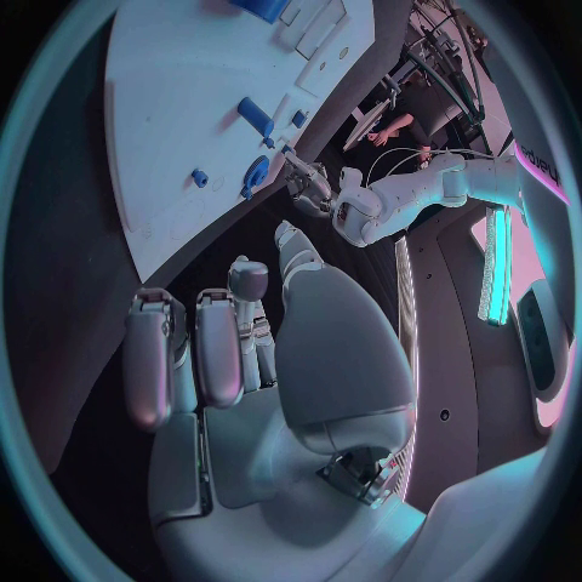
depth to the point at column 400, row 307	1.656 meters
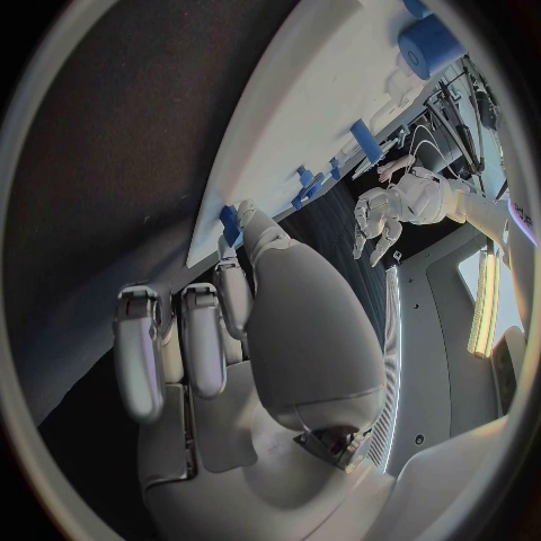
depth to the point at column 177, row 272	0.168 meters
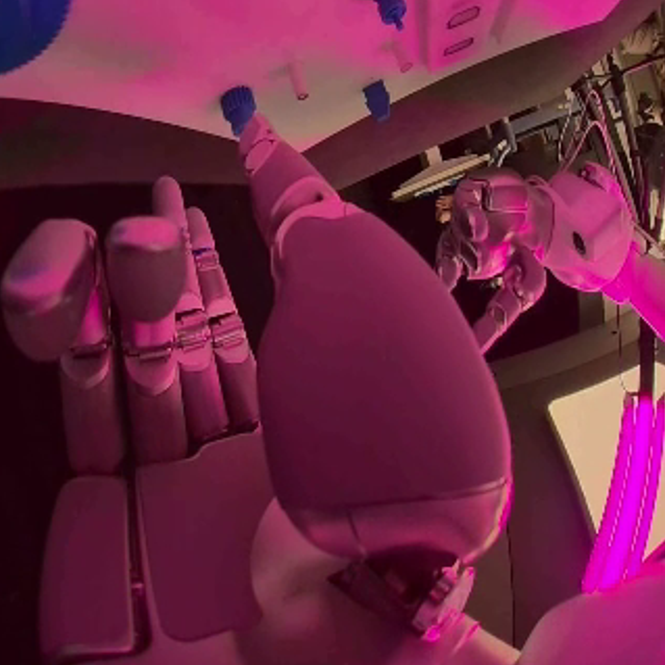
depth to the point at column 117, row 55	0.066 meters
